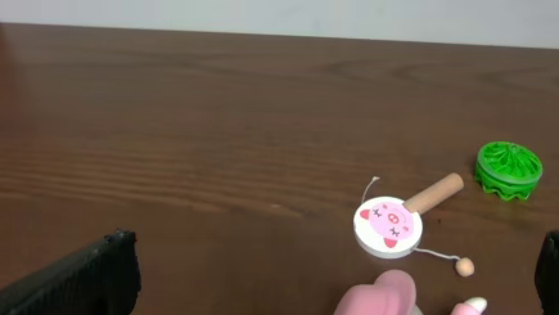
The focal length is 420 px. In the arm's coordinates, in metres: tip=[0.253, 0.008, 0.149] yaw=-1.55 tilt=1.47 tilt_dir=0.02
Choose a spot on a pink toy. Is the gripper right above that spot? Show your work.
Pink toy: at (375, 313)
Spot straight below the gripper: below the image
Offset right in the image ≈ 0.025 m
Offset up in the image ≈ 0.055 m
Image right, in the arm's axes = (cos(yaw), sin(yaw)) = (cos(-1.55), sin(-1.55)) = (0.021, -1.000)
Image up, in the arm's axes = (-sin(yaw), cos(yaw)) = (1.000, 0.021)
Move = offset right · image right + offset up · image up = 0.025 · (0.021, -1.000) + 0.055 · (1.000, 0.021) = (0.056, -0.024) m
Goal = tip + move = (0.253, 0.008) + (0.056, -0.024) = (0.309, -0.016) m
Distance to move = √(0.056² + (-0.024)²) = 0.061 m
Lined up (within 0.02 m)? 0.061 ≥ 0.02, so no
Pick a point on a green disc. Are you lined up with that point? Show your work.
Green disc: at (510, 167)
Spot straight below the gripper: below the image
Offset right in the image ≈ 0.149 m
Offset up in the image ≈ 0.200 m
Image right, in the arm's axes = (cos(yaw), sin(yaw)) = (cos(-1.55), sin(-1.55)) = (0.021, -1.000)
Image up, in the arm's axes = (-sin(yaw), cos(yaw)) = (1.000, 0.021)
Move = offset right · image right + offset up · image up = 0.149 · (0.021, -1.000) + 0.200 · (1.000, 0.021) = (0.203, -0.145) m
Goal = tip + move = (0.253, 0.008) + (0.203, -0.145) = (0.456, -0.137) m
Distance to move = √(0.203² + (-0.145)²) = 0.249 m
Lined up (within 0.02 m)? 0.249 ≥ 0.02, so no
